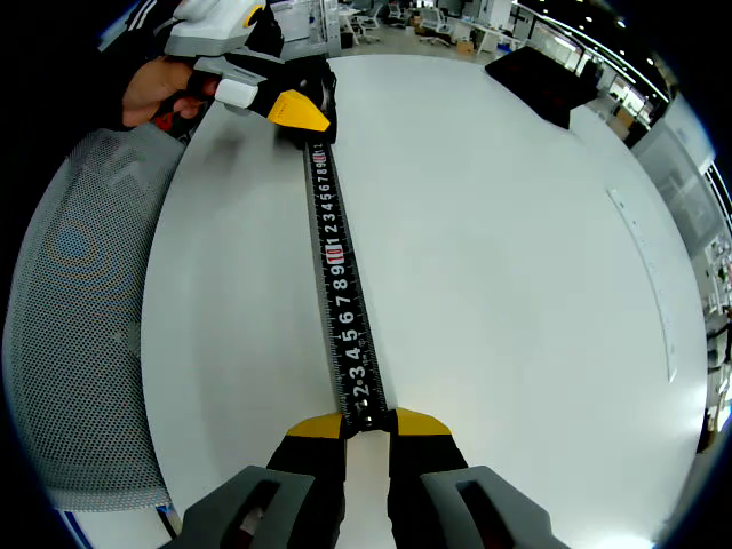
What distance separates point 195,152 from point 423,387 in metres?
0.365

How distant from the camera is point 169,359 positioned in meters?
0.133

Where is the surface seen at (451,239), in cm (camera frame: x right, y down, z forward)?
(5.8, -3.6, 16.1)

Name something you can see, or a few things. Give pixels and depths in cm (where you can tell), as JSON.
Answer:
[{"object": "numbered blade", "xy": [337, 275], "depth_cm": 13.4}, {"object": "mesh chair", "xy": [80, 344]}]

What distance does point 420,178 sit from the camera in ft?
0.592

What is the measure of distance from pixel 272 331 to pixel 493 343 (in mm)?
139

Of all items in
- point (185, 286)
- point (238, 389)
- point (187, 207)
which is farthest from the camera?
point (187, 207)

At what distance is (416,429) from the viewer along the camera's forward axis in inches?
3.35

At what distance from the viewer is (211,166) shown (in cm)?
20.3

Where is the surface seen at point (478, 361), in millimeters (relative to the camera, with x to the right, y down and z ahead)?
(68, 43, 133)

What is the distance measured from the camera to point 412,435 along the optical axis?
3.19 inches

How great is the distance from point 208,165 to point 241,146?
4.4 centimetres

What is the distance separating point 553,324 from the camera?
0.138m

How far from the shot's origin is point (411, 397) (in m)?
0.128

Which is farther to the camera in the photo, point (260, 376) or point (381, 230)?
point (381, 230)

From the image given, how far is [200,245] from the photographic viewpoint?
0.166 metres

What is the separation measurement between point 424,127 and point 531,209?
0.437ft

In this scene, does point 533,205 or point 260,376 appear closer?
point 260,376
